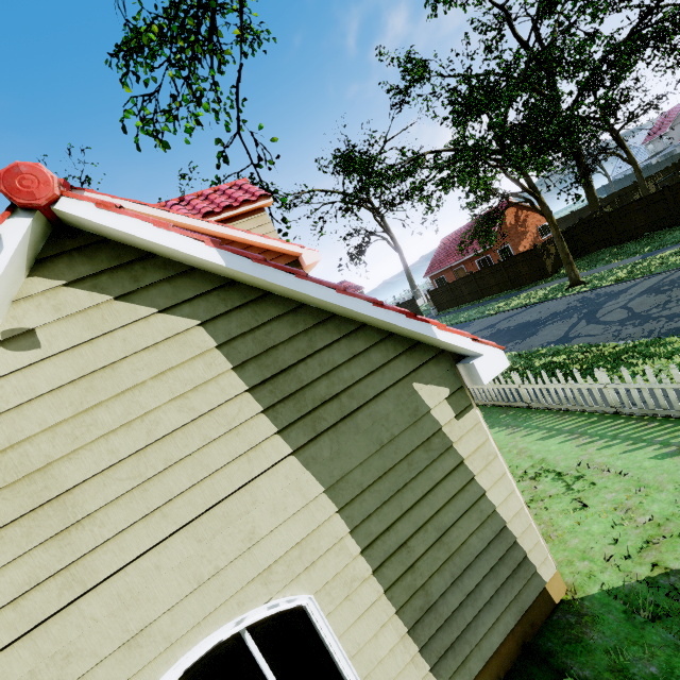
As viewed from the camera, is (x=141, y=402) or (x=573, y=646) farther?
(x=573, y=646)

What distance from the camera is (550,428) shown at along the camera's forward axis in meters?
7.97

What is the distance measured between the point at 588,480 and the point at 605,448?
0.99 meters

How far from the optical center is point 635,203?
2059 centimetres

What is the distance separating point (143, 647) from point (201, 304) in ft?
9.26

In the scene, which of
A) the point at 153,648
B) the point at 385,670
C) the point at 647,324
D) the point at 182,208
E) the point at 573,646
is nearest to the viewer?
the point at 153,648

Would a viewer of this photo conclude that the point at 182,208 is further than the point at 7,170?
Yes

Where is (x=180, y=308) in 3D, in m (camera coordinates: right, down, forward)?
(-1.47, -0.29, 3.12)

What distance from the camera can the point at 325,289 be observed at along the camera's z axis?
132 inches

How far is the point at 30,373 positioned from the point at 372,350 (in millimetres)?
3019

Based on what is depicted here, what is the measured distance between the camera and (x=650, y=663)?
343 centimetres

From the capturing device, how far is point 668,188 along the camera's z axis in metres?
19.1

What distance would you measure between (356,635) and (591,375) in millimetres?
9304

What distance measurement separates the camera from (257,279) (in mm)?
3186

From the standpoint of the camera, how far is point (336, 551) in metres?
3.36

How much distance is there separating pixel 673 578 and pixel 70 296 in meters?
7.05

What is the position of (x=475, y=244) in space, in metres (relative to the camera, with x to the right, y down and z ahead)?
(14.12, -9.91, 35.44)

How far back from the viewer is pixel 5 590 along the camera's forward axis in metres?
2.44

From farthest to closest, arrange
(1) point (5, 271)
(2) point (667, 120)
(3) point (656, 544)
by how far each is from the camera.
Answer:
1. (2) point (667, 120)
2. (3) point (656, 544)
3. (1) point (5, 271)

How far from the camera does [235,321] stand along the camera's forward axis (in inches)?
129

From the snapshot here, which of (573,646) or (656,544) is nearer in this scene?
(573,646)

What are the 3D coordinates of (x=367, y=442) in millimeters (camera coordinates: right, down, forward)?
(289, 1094, 3627)

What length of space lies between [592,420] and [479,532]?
210 inches
